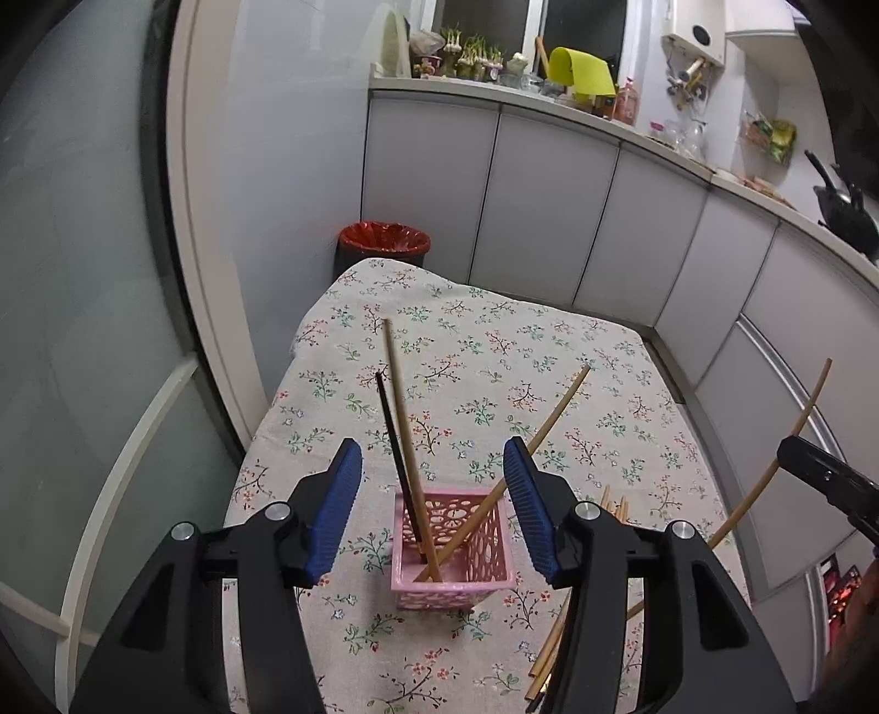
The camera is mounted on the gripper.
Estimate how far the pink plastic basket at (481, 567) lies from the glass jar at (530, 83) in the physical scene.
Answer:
approx. 175.6 cm
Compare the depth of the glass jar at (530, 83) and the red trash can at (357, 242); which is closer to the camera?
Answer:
the red trash can
